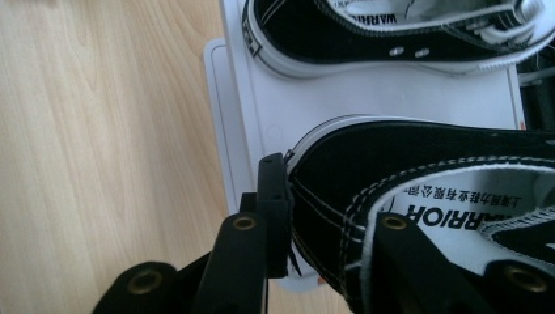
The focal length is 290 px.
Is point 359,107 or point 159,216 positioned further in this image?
point 159,216

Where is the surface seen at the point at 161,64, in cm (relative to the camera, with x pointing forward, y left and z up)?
(32.6, 13.3, 10.6)

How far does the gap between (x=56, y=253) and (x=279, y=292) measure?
0.254m

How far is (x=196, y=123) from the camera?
33.6 cm

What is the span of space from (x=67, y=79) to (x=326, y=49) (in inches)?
11.29

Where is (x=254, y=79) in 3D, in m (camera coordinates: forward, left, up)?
(0.185, 0.015, 0.050)

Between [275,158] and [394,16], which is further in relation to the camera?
[394,16]

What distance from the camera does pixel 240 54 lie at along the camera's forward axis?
7.12 inches

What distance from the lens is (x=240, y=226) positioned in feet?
0.241

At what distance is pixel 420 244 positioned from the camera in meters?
0.063

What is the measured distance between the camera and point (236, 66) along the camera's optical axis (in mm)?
181

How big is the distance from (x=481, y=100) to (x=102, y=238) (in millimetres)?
395

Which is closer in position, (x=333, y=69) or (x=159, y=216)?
(x=333, y=69)

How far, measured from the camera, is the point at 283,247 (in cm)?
8.2

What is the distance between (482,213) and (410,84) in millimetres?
125

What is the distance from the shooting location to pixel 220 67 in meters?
0.340

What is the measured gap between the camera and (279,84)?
0.623 ft
